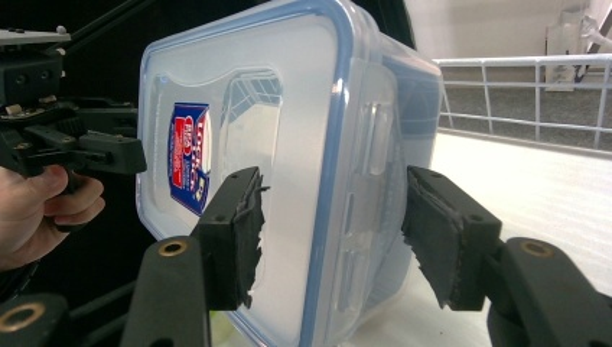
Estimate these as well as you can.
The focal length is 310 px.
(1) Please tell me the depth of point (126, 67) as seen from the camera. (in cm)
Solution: 103.8 cm
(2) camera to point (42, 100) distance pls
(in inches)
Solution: 9.6 in
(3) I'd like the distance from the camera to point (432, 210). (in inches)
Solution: 3.3 in
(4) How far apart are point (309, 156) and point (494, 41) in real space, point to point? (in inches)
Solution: 66.0 in
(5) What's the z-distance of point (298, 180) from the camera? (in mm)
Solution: 115 mm
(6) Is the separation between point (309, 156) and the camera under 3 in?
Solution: no
